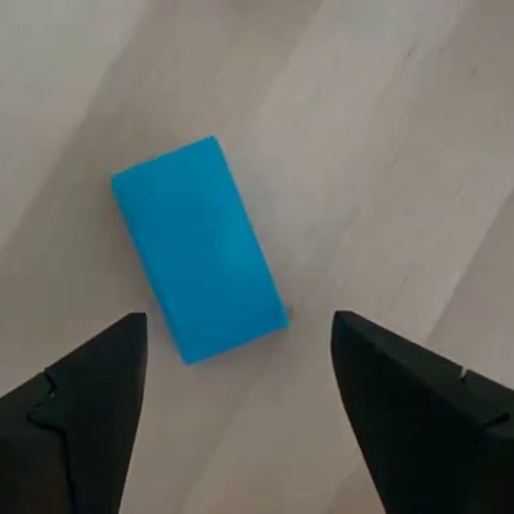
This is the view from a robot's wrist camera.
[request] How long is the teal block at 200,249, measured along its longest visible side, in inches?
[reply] Roughly 2.5 in at its longest.
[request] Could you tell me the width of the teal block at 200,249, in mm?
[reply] The teal block at 200,249: about 35 mm.
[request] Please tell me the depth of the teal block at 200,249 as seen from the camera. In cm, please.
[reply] It's 14.0 cm away.
